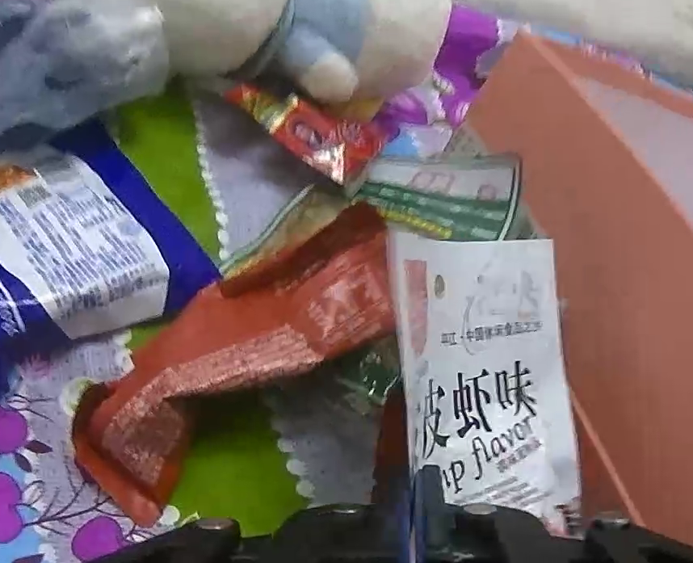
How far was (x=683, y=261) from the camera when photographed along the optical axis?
196mm

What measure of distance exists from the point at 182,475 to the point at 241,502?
0.02m

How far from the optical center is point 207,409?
21.0cm

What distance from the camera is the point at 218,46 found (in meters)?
0.28

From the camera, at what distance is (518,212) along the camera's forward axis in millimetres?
269

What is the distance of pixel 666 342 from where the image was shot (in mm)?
202

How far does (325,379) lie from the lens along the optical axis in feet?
0.77

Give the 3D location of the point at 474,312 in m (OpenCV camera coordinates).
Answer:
(0.036, 0.009, 0.171)

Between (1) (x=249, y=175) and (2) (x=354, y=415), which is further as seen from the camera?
(1) (x=249, y=175)

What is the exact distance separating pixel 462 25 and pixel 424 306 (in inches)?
14.37

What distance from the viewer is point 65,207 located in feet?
0.73

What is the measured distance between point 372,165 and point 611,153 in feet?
0.44

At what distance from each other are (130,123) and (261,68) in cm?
7.6

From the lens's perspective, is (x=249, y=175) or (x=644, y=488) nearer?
(x=644, y=488)

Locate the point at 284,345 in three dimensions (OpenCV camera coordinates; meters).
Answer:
(-0.020, 0.020, 0.195)

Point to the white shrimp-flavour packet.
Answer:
(484, 381)

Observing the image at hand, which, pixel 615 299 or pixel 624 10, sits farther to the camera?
pixel 624 10

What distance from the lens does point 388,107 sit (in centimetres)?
39.7
